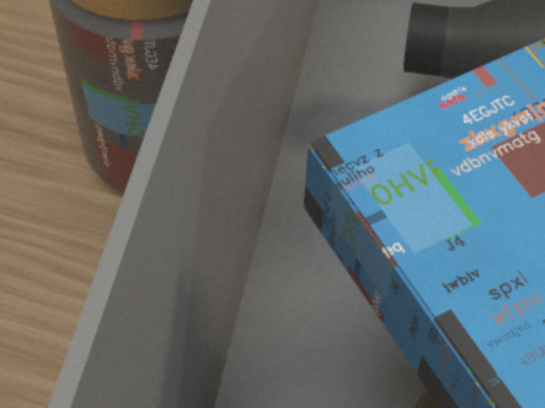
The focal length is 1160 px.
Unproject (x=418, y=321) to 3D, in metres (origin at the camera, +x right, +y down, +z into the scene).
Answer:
(0.038, 0.031, 0.303)

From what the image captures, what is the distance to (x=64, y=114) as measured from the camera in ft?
1.774

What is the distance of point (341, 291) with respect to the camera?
1.548 feet

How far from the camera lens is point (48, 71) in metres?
0.558

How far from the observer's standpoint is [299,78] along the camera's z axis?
548mm

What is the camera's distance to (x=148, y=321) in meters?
0.315

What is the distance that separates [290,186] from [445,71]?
0.083 metres

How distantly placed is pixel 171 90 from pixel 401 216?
0.071 metres

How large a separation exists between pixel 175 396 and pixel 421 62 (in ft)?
0.644

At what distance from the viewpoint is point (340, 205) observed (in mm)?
321

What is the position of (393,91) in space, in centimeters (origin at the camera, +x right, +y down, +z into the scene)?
(5.6, -5.3, 54.1)

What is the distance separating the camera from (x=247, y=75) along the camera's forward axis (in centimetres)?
41.3

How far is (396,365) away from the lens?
17.72 inches

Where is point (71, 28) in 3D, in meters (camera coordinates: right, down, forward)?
(-0.075, -0.066, 0.436)

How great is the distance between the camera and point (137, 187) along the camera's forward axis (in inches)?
11.52
